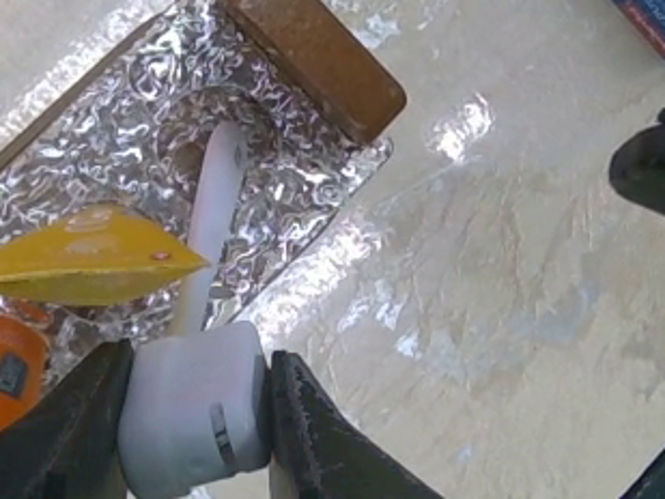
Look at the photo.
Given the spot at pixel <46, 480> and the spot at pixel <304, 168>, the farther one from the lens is the spot at pixel <304, 168>.
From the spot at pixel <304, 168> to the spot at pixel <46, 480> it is 17 centimeters.
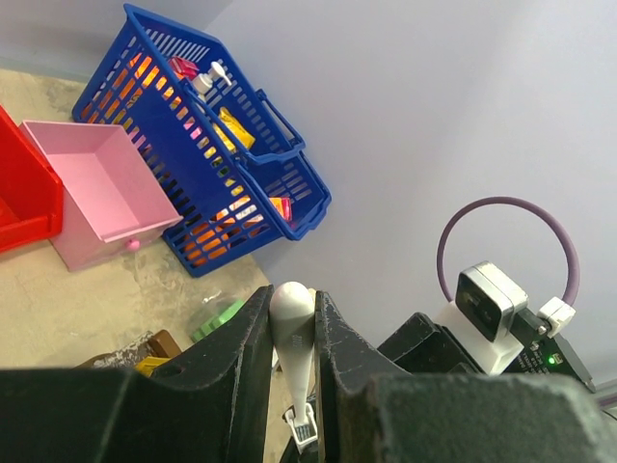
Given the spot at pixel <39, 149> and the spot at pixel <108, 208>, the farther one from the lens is the spot at pixel <108, 208>.
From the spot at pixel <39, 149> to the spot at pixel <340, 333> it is 47 centimeters.
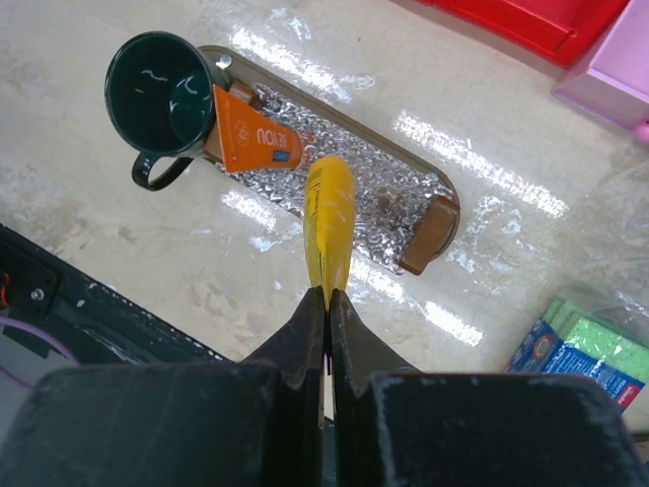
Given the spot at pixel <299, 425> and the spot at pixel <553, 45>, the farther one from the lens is the spot at pixel <553, 45>.
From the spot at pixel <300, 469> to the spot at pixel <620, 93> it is 34 centimeters.
